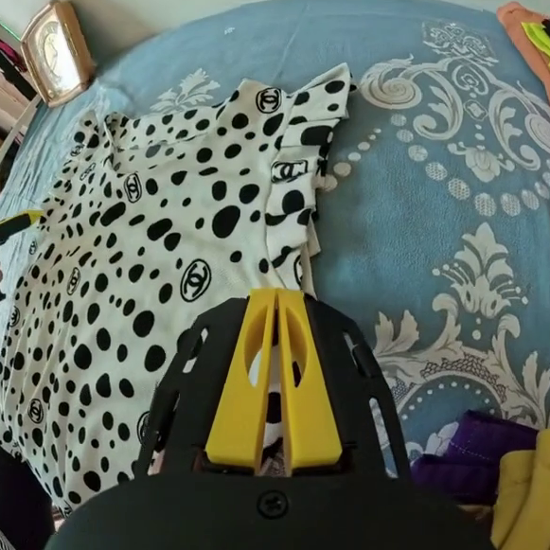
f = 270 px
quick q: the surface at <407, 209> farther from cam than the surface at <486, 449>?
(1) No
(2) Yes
2

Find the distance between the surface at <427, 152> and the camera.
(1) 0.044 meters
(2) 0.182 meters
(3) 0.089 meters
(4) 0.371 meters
2

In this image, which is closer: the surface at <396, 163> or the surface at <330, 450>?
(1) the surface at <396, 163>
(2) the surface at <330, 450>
2

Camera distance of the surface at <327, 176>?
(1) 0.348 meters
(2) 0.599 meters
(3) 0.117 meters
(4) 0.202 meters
4

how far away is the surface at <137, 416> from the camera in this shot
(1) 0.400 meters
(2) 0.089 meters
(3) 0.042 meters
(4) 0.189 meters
4

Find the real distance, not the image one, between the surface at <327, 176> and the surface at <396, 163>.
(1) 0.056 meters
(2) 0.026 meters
1

